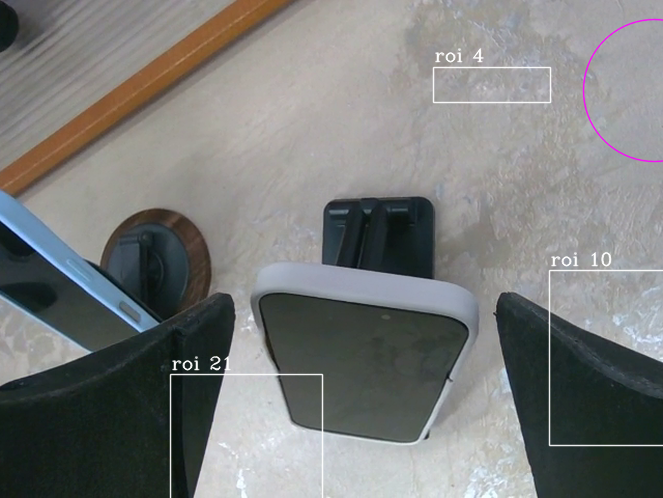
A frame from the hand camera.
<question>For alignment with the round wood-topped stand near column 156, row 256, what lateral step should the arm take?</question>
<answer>Left 5.8 in.</answer>
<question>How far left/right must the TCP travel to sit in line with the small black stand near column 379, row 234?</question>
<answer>Right 0.3 in.</answer>
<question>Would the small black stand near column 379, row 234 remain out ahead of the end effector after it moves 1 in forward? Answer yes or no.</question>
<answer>Yes.</answer>
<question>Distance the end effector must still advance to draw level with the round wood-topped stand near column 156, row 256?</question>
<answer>4.5 in.</answer>
